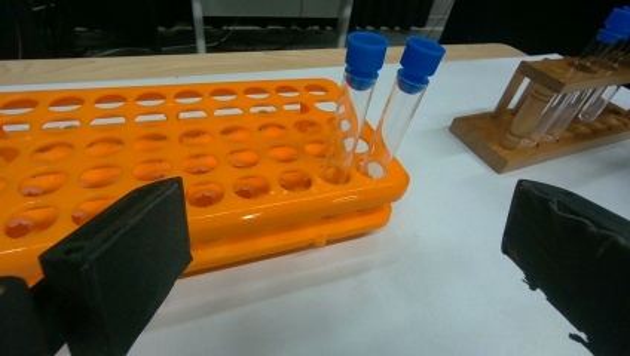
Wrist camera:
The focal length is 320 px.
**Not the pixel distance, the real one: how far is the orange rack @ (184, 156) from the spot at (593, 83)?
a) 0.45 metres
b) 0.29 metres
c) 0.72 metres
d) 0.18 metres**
b

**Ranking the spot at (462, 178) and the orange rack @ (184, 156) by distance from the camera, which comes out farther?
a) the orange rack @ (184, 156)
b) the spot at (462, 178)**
b

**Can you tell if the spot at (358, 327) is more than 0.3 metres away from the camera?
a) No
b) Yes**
a

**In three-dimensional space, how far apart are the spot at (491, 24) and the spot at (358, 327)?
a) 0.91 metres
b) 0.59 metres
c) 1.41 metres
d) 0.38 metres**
c

